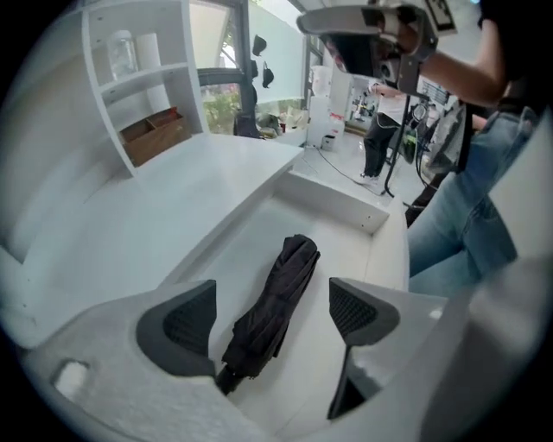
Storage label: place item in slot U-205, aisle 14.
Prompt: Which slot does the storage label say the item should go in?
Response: The item should go in slot U-205.

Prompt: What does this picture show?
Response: A gripper with dark fingertips is poised over a folded black umbrella in an open white drawer, with a white desk to the left and people in the background.

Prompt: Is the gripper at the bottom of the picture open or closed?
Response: Open

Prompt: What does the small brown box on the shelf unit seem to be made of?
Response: Wood

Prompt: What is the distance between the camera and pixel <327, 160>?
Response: about 172.3 cm

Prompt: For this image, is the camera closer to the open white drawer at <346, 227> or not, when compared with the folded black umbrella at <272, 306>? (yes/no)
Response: no

